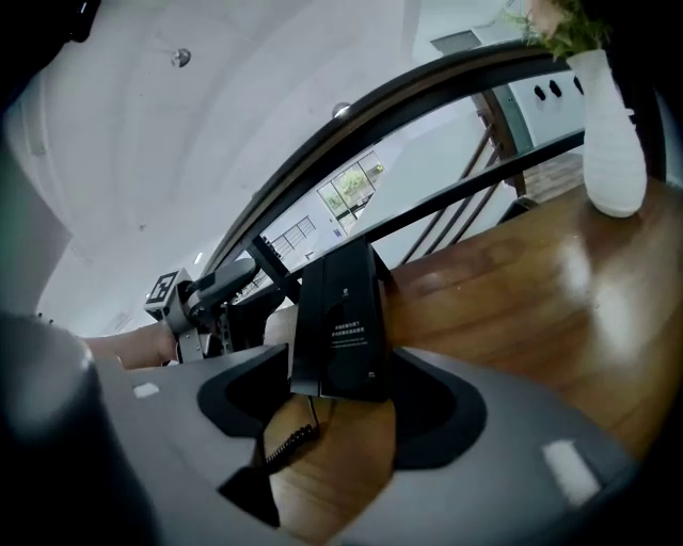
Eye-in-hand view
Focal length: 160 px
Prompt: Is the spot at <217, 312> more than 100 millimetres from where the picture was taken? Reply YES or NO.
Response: YES.

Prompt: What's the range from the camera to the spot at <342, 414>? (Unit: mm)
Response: About 221 millimetres from the camera.

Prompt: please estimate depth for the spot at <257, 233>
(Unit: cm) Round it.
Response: The depth is 54 centimetres.

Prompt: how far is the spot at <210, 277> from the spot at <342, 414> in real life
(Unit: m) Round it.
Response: ~0.30 metres

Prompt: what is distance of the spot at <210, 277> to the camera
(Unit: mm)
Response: 179 millimetres.

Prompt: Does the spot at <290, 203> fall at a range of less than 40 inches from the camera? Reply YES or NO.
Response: YES.

